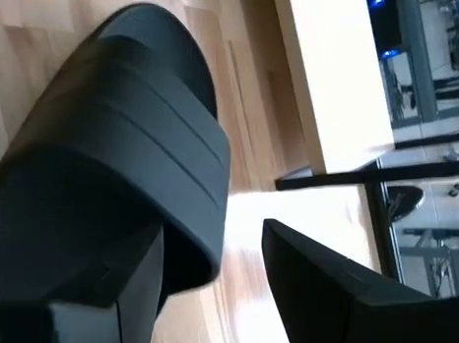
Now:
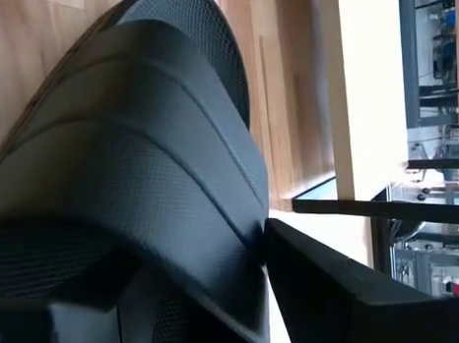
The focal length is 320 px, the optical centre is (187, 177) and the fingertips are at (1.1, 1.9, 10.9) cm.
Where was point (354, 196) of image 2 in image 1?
[325, 169]
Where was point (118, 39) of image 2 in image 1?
[96, 47]
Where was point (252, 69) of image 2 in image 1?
[223, 67]
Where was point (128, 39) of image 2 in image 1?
[102, 46]
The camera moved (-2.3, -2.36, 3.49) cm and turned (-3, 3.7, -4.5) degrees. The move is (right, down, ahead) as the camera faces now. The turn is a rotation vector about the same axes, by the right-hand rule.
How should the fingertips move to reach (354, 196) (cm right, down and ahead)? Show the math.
Same point in image 1: (325, 169)
Lens distortion: small
Without the rotation = (325, 169) rotated by (3, -3.7, 4.5) degrees = (302, 162)
Disparity in x = 302 - 354 = -52 px
Pixels from centre = 302 - 187 = 115 px
Depth = (focal length · move right - pixels from centre · move ahead) / disparity = (320 · (-2.3) - 115 · 3.49) / (-52) = (-736 - 401.35) / (-52) = -1137.35 / (-52) = 21.9 cm
Right of the camera = (x - centre x) · depth / focal length = (354 - 187) · 21.9 / 320 = 11.4 cm
Down from the camera = (y - centre y) · depth / focal length = (196 - 177) · 21.9 / 320 = 1.3 cm
Offset = (right, down, depth) - fingertips = (11.4, 1.3, 21.9) - (1.1, 1.9, 10.9) = (10.3, -0.6, 11.0) cm
Between the fingers? no
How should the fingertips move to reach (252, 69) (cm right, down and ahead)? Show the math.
Same point in image 1: (223, 67)
Lens distortion: small
Without the rotation = (223, 67) rotated by (3, -3.7, 4.5) degrees = (212, 51)
Disparity in x = 212 - 252 = -40 px
Pixels from centre = 212 - 187 = 25 px
Depth = (focal length · move right - pixels from centre · move ahead) / disparity = (320 · (-2.3) - 25 · 3.49) / (-40) = (-736 - 87.25) / (-40) = -823.25 / (-40) = 20.6 cm
Right of the camera = (x - centre x) · depth / focal length = (252 - 187) · 20.6 / 320 = 4.2 cm
Down from the camera = (y - centre y) · depth / focal length = (69 - 177) · 20.6 / 320 = -7.0 cm
Offset = (right, down, depth) - fingertips = (4.2, -7.0, 20.6) - (1.1, 1.9, 10.9) = (3.1, -8.9, 9.7) cm
Between the fingers? no
